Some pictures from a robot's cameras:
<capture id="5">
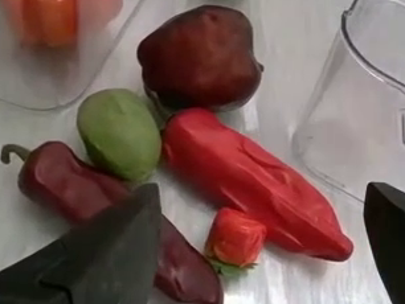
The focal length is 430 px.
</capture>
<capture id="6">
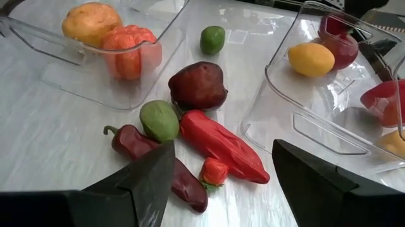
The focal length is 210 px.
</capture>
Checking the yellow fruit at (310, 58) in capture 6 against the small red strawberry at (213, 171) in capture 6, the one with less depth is the small red strawberry.
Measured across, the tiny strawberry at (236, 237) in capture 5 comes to 2.8 centimetres.
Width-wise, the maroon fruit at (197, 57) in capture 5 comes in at 6.9 centimetres.
